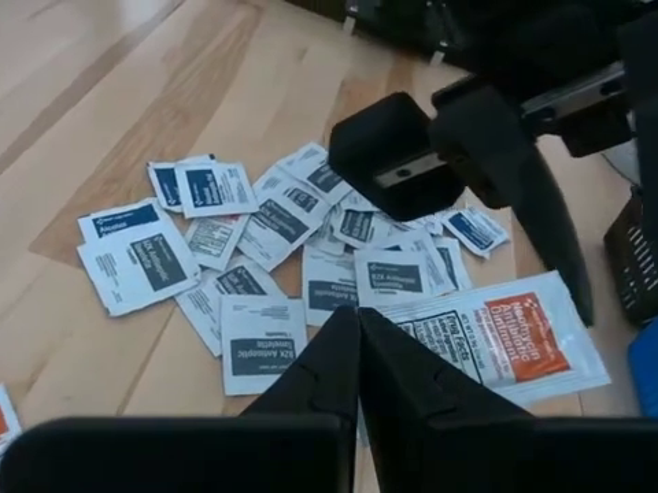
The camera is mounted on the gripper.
I'd like to know the distance between pixel column 11, row 166 and pixel column 640, row 62. [meters] Reply in plain English.
Answer:
It's about 0.321 m.
From where this photo was taken, how far away is pixel column 640, row 62 in meters? Reply in plain English.
Answer:
About 0.126 m.
Which is closer: pixel column 636, row 37, pixel column 376, row 48? Reply in plain English.
Answer:
Pixel column 636, row 37, it seems.
how far is it pixel column 636, row 37 to pixel column 52, row 384
[meters] Reply in plain English.
Answer:
approx 0.263 m
Tell me the depth offset from pixel column 490, row 69 to pixel column 52, row 384. [meters] Reply in plain English.
Answer:
Approximately 0.050 m.
Pixel column 11, row 166 is how far from the camera in meters? Reply in plain English.
Answer:
Roughly 0.272 m from the viewpoint.
Tell me how far into the scene pixel column 7, row 429 sits, measured from the camera. [meters] Reply in plain English.
Answer:
Maybe 0.191 m.
Next, the distance between pixel column 490, row 69 and pixel column 7, row 429. [meters] Reply in plain English.
Answer:
It comes to 0.246 m.
